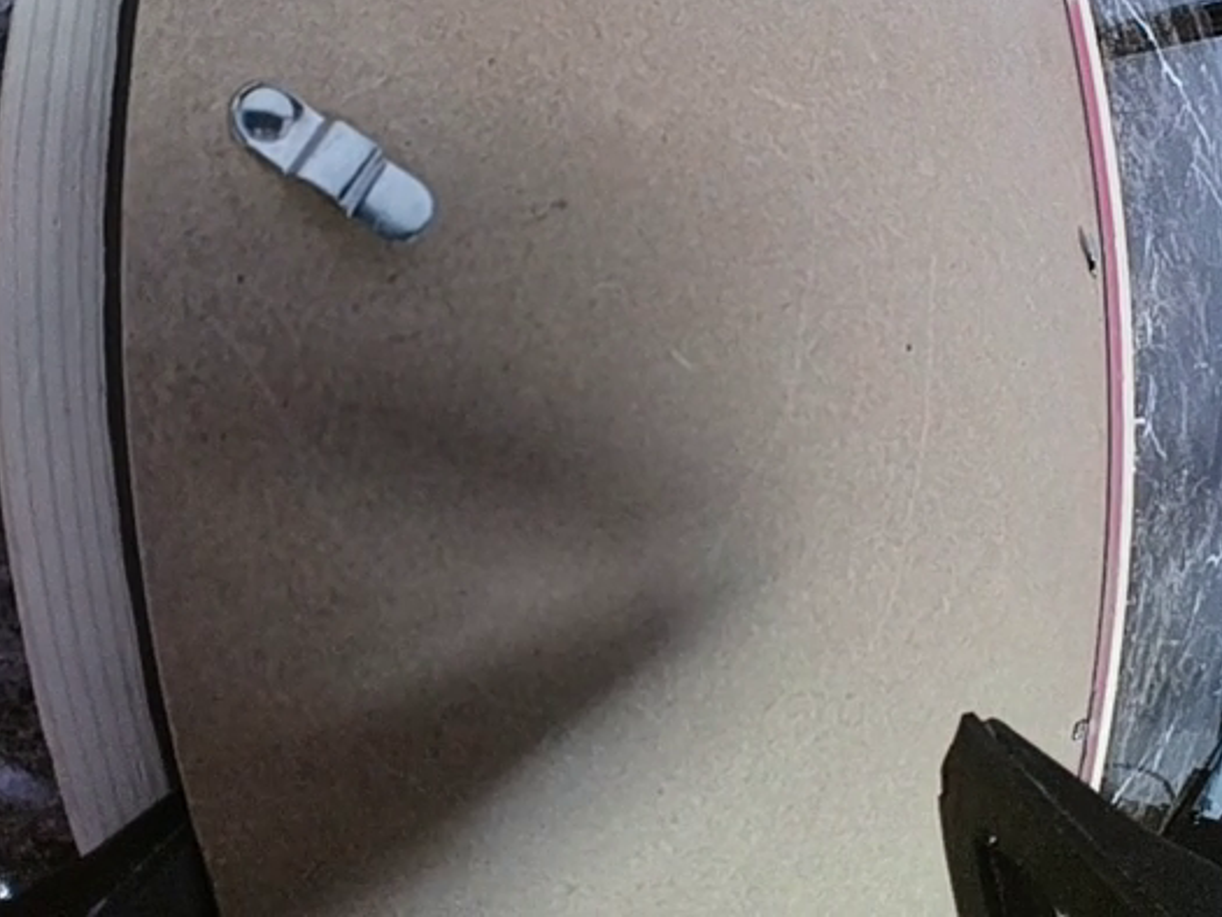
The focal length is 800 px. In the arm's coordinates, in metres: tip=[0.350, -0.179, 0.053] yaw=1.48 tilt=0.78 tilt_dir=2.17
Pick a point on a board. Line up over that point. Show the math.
Board: at (624, 382)
Where the gripper would land: (541, 736)
Gap right in the image ≈ 0.015 m
Gap up in the image ≈ 0.053 m
Image right, in the arm's axes = (cos(yaw), sin(yaw)) = (cos(1.48), sin(1.48)) = (0.091, 0.996)
Image up, in the arm's axes = (-sin(yaw), cos(yaw)) = (-0.996, 0.091)
Move = gap right * image right + gap up * image up = 0.015 * (0.091, 0.996) + 0.053 * (-0.996, 0.091) = (-0.051, 0.020) m
New position = tip + move = (0.350, -0.179) + (-0.051, 0.020) = (0.299, -0.159) m
Distance to move = sqrt((-0.051)^2 + 0.020^2) = 0.055 m
Lined up to begin with (within 0.02 m)? 0.055 >= 0.02, so no
